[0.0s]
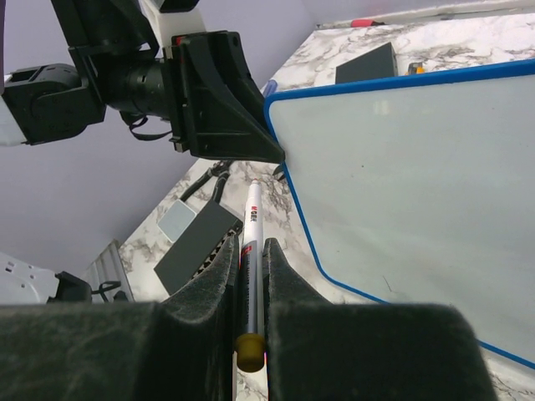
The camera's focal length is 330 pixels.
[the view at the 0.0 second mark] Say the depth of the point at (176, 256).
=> 54.4cm.
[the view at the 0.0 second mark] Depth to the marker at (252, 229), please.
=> 15.8cm.
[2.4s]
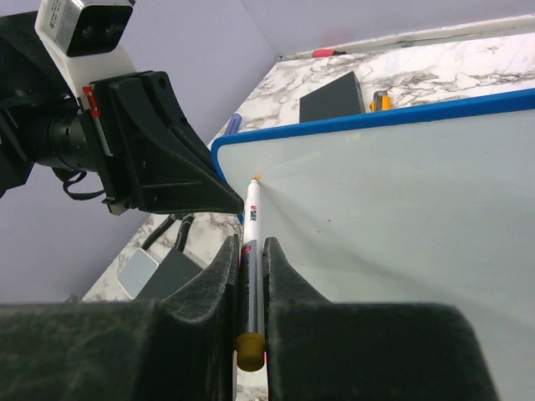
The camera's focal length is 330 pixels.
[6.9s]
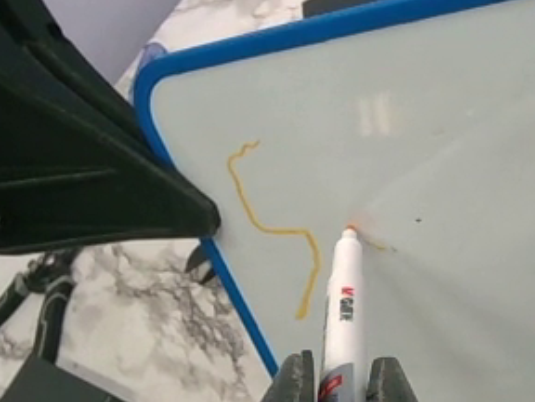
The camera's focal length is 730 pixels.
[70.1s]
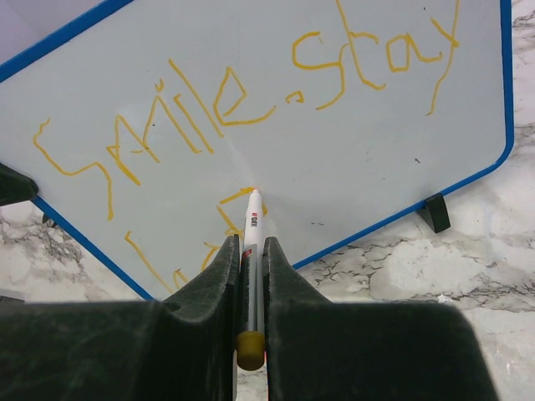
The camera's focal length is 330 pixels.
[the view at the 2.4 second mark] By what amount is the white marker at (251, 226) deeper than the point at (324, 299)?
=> 7.6cm.
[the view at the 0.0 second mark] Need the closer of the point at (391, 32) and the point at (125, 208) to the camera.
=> The point at (391, 32).
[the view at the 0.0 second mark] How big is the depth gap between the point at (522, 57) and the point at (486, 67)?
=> 25.5cm.
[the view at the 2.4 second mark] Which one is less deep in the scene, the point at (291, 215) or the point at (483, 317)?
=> The point at (483, 317).
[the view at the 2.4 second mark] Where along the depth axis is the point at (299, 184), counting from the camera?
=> 18.8cm.
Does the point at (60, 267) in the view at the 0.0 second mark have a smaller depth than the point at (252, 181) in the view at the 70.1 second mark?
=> No.
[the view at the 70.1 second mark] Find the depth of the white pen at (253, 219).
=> 17.3cm.
